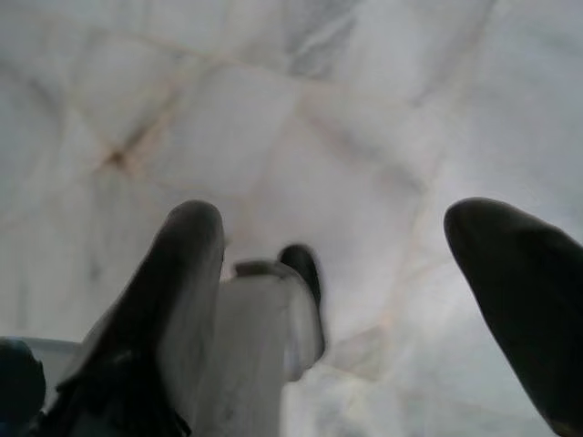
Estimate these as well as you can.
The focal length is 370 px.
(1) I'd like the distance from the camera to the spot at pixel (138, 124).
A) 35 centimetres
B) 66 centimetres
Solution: B
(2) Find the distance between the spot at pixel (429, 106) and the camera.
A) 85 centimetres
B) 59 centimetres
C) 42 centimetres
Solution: B
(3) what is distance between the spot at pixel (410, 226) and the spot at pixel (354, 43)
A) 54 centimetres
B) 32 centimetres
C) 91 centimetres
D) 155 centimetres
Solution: B
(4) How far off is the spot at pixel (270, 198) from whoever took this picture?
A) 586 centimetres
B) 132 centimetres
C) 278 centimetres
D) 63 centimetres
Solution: D
